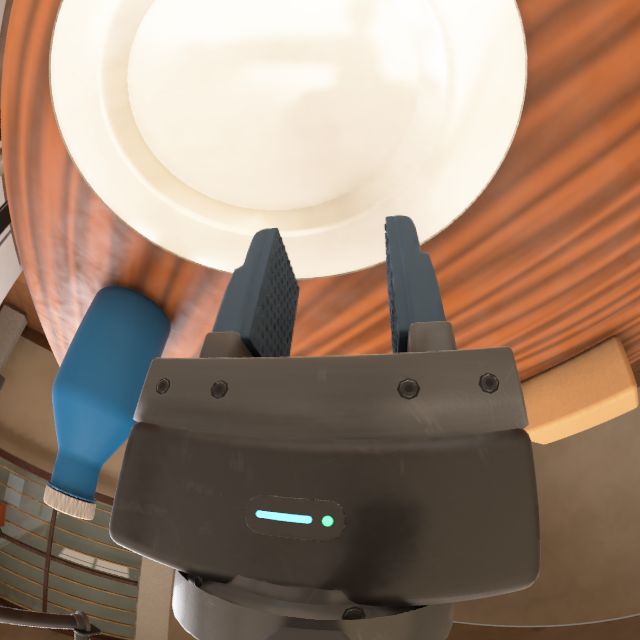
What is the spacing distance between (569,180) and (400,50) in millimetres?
136

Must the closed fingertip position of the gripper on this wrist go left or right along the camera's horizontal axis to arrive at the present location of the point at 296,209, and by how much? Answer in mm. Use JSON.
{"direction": "left", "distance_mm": 22}

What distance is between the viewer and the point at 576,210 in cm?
15.8

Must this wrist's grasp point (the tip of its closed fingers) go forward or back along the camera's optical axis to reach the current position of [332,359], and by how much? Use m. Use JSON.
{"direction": "back", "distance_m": 0.059}

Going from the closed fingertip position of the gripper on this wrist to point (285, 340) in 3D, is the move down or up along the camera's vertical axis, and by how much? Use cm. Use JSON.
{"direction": "down", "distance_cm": 3.5}

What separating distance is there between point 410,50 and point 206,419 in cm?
16.7

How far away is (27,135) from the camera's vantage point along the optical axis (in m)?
0.13

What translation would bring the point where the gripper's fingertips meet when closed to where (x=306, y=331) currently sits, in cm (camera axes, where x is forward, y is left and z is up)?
(17.7, 2.1, -3.8)

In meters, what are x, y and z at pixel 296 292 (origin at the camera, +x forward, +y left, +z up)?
(0.138, 0.010, 0.012)

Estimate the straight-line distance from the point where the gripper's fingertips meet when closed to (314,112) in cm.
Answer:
8.0

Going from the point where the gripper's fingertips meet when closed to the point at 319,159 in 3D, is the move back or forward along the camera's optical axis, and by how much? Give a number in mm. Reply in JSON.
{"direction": "forward", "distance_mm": 29}

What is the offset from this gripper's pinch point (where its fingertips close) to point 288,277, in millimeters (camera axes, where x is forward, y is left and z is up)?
(1, 21, -9)

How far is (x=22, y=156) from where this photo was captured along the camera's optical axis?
14.0 centimetres

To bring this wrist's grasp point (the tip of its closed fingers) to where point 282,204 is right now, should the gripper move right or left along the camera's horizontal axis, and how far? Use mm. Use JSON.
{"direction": "left", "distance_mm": 31}

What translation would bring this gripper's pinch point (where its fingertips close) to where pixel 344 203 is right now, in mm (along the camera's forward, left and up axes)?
(48, -7, 43)

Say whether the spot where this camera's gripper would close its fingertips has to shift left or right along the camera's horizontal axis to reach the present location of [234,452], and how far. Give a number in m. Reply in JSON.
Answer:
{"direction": "left", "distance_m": 0.025}

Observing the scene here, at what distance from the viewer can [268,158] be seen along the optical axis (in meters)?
0.16

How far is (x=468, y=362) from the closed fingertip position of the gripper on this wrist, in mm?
79

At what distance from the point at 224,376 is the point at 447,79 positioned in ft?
0.50

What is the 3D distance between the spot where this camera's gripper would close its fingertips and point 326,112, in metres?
0.08
